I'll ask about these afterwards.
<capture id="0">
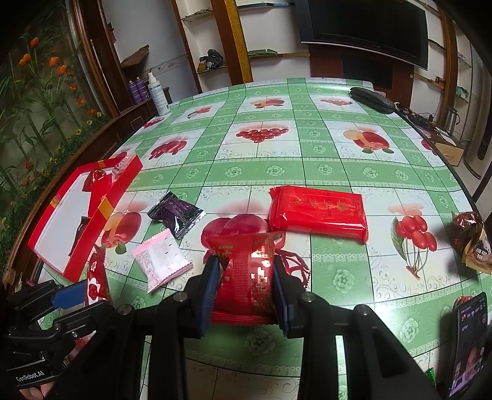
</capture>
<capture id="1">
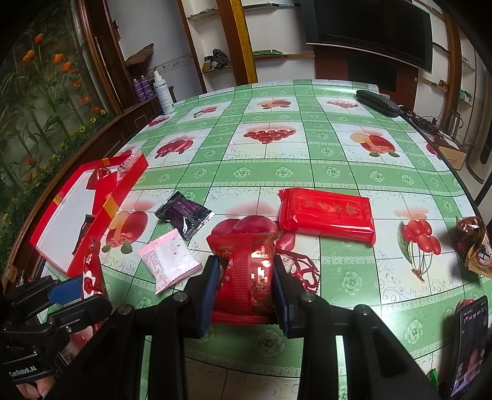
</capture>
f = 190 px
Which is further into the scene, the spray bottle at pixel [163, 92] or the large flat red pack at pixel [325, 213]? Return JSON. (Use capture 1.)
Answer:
{"value": "spray bottle"}
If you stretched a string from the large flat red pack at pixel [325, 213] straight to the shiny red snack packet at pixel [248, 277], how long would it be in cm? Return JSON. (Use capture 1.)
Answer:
{"value_cm": 11.4}
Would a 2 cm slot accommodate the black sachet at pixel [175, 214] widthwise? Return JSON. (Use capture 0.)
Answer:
{"value": false}
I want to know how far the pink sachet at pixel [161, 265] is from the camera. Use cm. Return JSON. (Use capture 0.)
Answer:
{"value_cm": 16.7}
